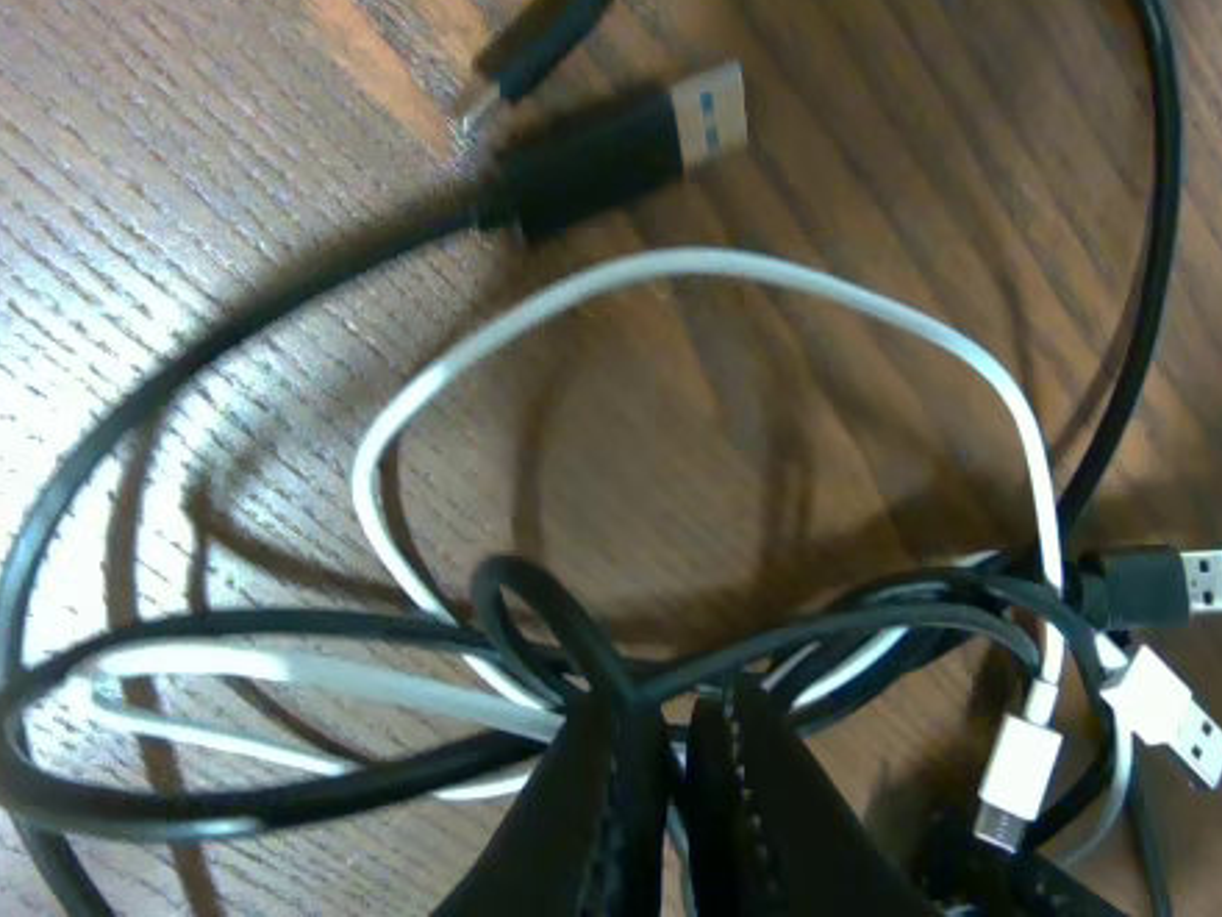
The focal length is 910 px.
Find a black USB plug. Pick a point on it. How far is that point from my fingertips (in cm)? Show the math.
Where the fingertips would meet: pixel (655, 737), depth ≈ 9.5 cm
Black USB plug: pixel (620, 148), depth ≈ 14.1 cm
Forward = object depth - fingertip depth = 14.1 - 9.5 = 4.6 cm
Right of the fingertips ≈ -0.6 cm
Down from the fingertips ≈ -7.6 cm
Straight-line distance = √(forward² + right² + down²) = √(4.6² + (-0.6)² + (-7.6)²) = 8.9 cm
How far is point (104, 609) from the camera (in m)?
0.141
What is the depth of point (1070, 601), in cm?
17.3
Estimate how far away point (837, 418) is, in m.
0.163
